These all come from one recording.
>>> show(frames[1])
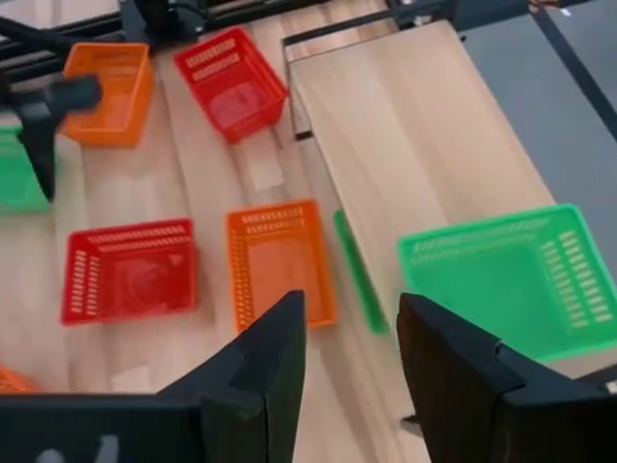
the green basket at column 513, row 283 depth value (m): 0.382
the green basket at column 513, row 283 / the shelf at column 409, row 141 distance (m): 0.173
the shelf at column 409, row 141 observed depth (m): 0.432
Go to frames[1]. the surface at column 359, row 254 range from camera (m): 0.395
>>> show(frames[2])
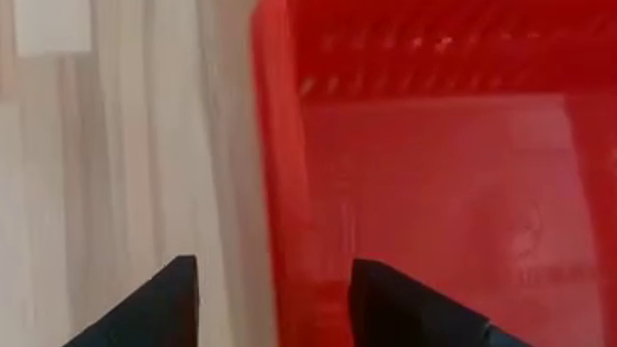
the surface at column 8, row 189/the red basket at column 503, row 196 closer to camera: red basket at column 503, row 196
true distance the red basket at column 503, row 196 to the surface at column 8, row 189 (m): 0.244
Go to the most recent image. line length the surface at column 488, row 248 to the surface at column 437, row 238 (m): 0.018
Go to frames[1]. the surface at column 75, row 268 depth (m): 0.506
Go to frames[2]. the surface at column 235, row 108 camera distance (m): 0.316
